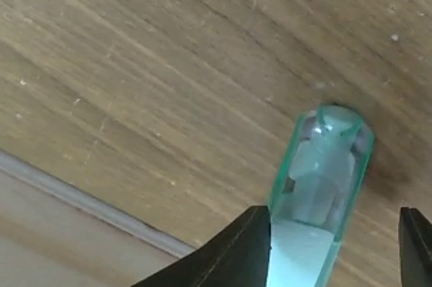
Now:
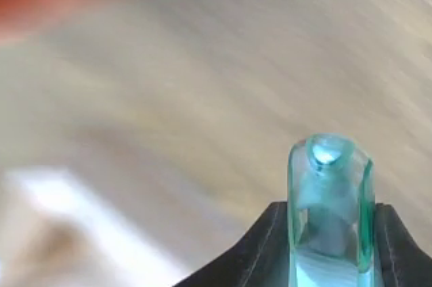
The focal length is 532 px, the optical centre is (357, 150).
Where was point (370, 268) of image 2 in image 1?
moved
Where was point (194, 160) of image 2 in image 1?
out of view
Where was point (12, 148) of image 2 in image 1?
out of view
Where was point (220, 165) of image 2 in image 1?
out of view
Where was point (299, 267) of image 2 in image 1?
moved
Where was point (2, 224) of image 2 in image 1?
out of view
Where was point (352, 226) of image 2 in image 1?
moved
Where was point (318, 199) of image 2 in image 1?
moved
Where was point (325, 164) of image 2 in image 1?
moved
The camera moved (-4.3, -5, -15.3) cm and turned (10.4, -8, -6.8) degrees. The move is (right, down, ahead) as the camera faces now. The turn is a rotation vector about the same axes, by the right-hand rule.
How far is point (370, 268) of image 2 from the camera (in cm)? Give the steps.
In image 1: it moved, so can't triangulate
Depth by eye ≈ 13.6 cm
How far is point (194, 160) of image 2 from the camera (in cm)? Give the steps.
In image 1: out of view, so can't triangulate
Depth by eye ≈ 30.6 cm
